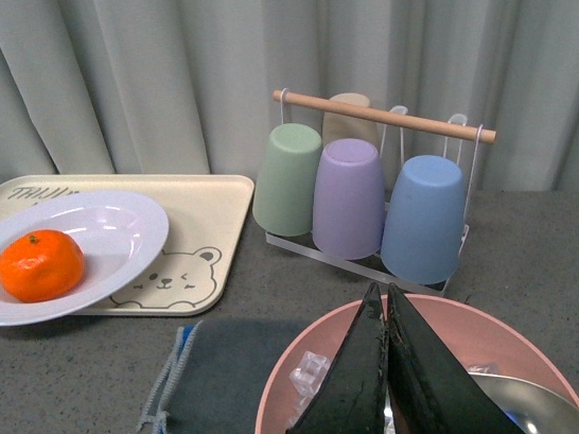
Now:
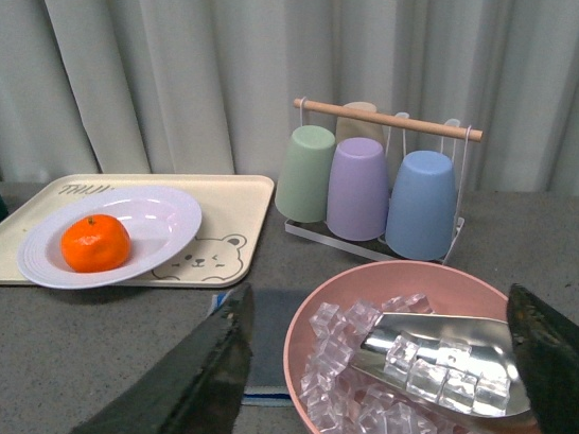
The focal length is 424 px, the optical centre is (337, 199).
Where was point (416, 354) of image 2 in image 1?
hidden
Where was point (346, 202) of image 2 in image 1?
[334, 215]
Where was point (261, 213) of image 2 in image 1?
[239, 221]
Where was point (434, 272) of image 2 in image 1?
[440, 309]
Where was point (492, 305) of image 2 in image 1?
[515, 353]
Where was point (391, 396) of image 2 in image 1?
out of view
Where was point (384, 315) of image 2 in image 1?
hidden
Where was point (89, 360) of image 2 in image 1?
[24, 416]
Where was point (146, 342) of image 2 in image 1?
[97, 388]
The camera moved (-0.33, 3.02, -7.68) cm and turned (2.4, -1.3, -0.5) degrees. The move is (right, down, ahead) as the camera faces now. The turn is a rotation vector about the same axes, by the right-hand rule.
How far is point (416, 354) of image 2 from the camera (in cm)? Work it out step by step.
Match in image 1: hidden, so can't triangulate
Depth ≈ 32.2 cm
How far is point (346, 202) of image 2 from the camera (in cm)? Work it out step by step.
Match in image 1: (334, 215)
Lens distortion: small
Corrected for the turn = (334, 215) rotated by (-2.4, 1.3, 0.5) degrees = (343, 233)
Shift in y = 233 − 202 = 31 px
Pixels from centre = 233 − 199 = 34 px
Depth = (focal length × move down − pixels from centre × move ahead) ÷ shift = (424 × 3.02 − 34 × (-7.68)) ÷ 31 = (1280.48 − (-261.12)) ÷ 31 = 1541.6 ÷ 31 = 49.7 cm
